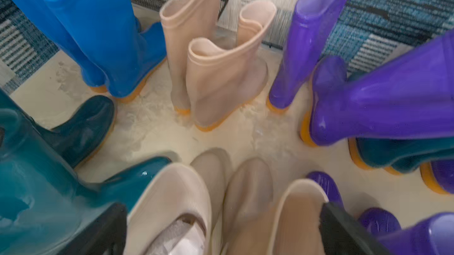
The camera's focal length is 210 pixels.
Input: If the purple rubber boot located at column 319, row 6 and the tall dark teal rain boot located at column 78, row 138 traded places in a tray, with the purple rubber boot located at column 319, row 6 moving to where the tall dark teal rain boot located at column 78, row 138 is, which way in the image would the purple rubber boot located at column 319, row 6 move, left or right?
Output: left
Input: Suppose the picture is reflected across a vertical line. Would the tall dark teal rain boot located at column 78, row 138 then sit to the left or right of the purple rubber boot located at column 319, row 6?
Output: right
